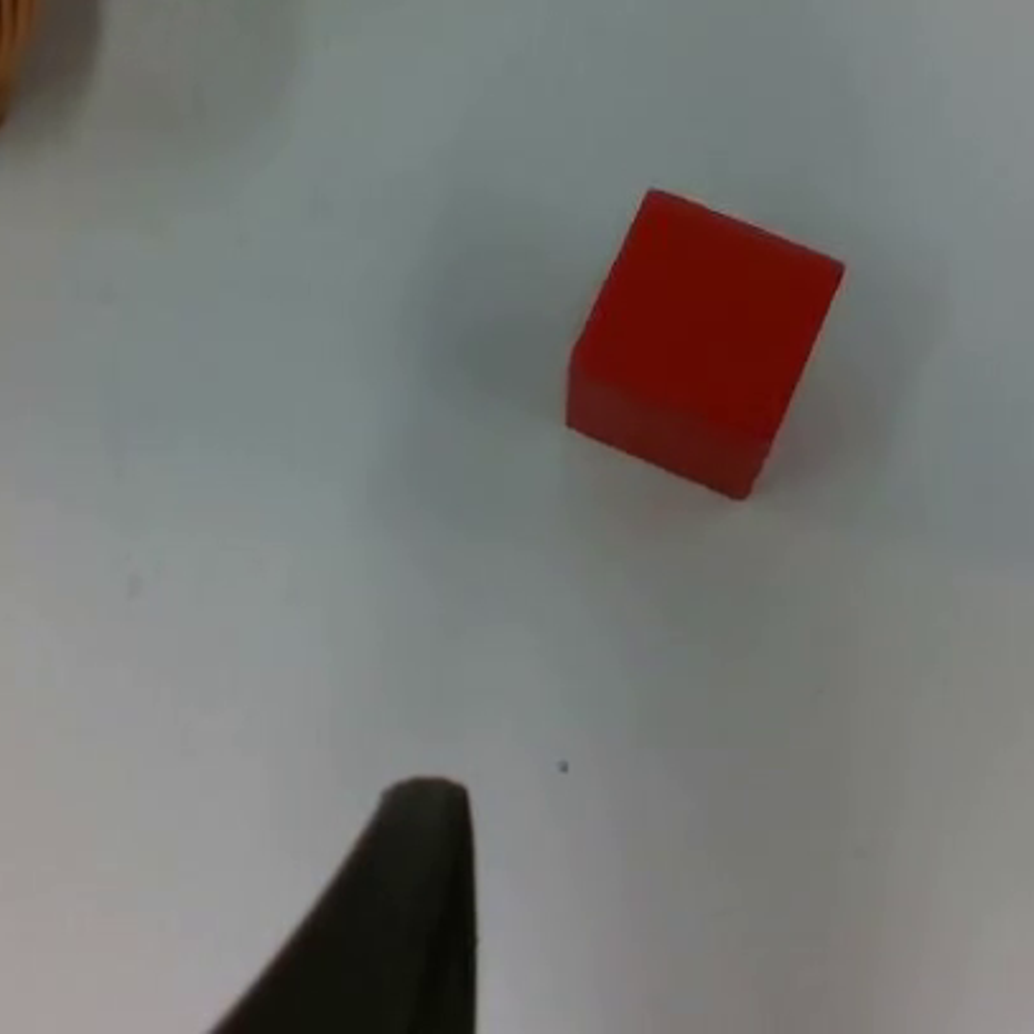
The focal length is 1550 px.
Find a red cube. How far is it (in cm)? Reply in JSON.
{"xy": [706, 342], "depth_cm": 34.1}
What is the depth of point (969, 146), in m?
0.41
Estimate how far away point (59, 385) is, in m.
0.39
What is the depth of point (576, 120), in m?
0.41
